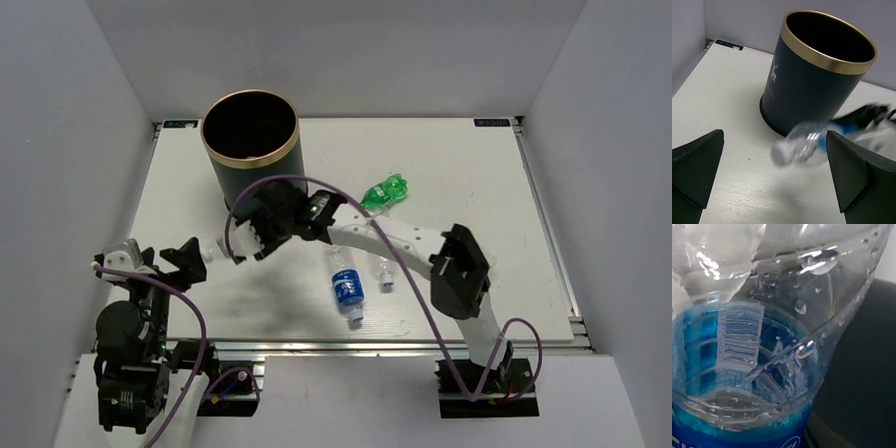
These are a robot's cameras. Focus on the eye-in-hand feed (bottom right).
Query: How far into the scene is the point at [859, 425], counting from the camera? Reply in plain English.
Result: That's 218 millimetres.
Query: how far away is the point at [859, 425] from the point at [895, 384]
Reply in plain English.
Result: About 30 millimetres apart.
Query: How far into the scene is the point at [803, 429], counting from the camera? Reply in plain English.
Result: Looks like 106 millimetres.
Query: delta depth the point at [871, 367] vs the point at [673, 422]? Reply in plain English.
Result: by 141 millimetres
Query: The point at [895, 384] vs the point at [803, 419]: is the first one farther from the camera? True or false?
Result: True.
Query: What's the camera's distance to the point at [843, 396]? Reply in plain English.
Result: I'd estimate 232 millimetres.
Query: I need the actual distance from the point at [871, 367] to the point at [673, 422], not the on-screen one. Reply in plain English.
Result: 160 millimetres
